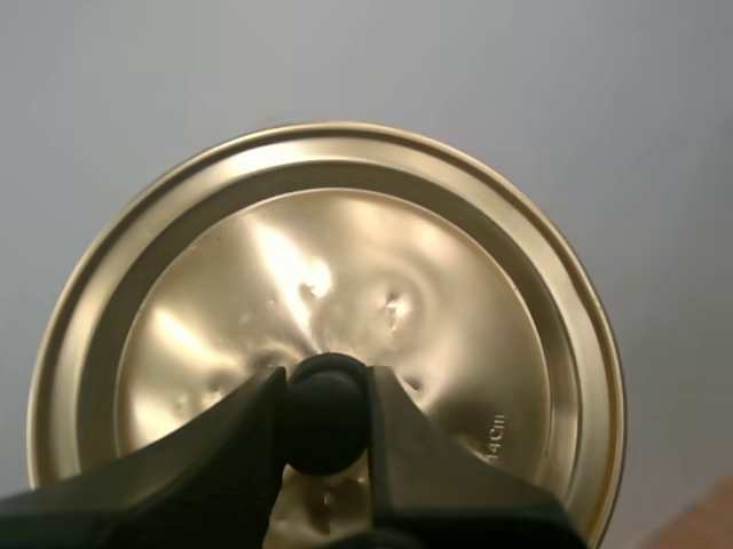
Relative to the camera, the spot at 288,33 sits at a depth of 0.253 m.
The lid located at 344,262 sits 0.140 m from the camera.
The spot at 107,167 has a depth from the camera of 0.242 m.
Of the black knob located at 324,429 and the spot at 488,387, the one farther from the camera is the spot at 488,387.
